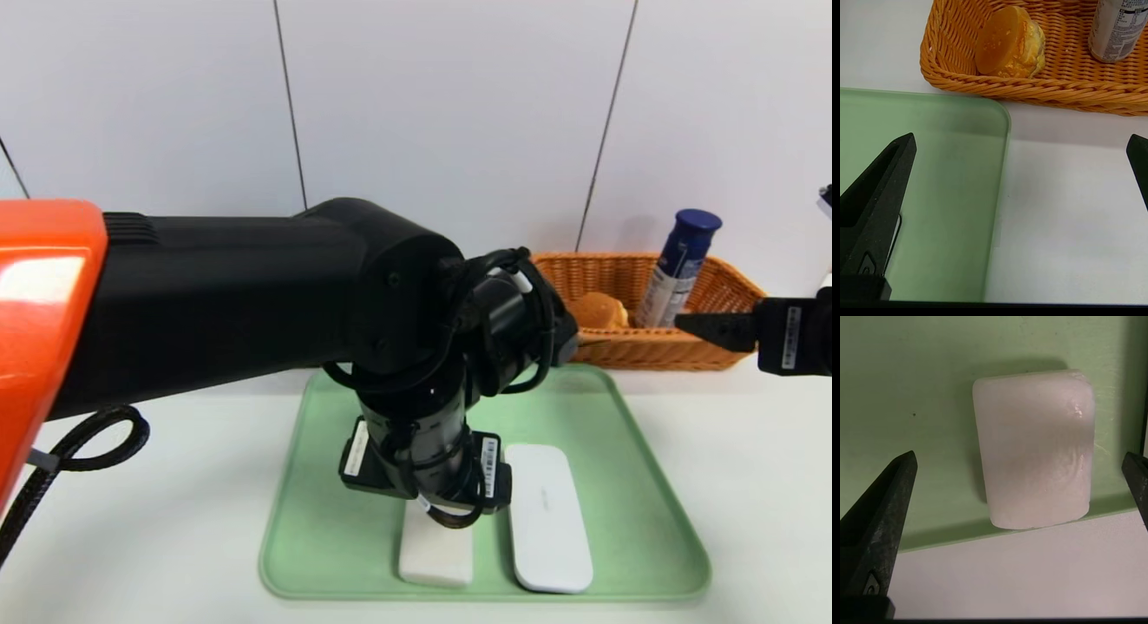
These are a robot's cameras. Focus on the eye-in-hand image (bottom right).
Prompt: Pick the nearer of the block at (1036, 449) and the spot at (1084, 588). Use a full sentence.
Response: Comparing the block at (1036, 449) with the spot at (1084, 588), the nearer to the camera is the block at (1036, 449).

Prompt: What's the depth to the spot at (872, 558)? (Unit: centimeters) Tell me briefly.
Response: The depth of the spot at (872, 558) is 8 cm.

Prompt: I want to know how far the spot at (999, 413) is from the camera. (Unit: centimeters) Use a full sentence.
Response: Seen from the camera, the spot at (999, 413) lies at a depth of 13 cm.

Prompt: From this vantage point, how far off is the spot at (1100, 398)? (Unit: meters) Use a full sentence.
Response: The estimated depth of the spot at (1100, 398) from the camera is 0.16 m.

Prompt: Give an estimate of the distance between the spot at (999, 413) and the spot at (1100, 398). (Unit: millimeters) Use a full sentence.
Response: The segment joining the spot at (999, 413) and the spot at (1100, 398) has a length of 65 mm.

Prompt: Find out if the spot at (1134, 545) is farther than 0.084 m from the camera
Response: yes

